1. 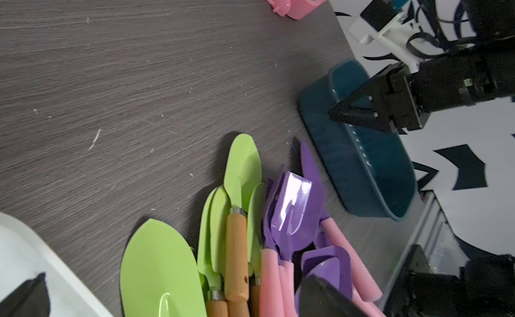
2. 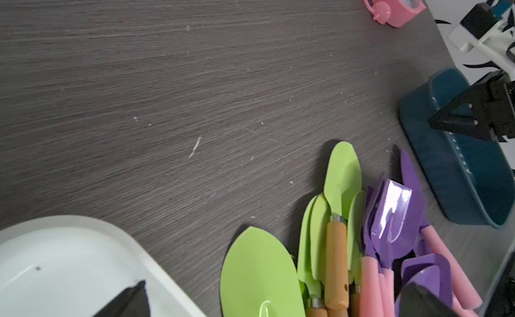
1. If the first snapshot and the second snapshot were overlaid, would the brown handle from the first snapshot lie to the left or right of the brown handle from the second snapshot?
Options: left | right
left
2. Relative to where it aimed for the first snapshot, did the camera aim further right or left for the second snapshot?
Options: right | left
left
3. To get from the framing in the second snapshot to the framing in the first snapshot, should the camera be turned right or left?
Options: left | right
right
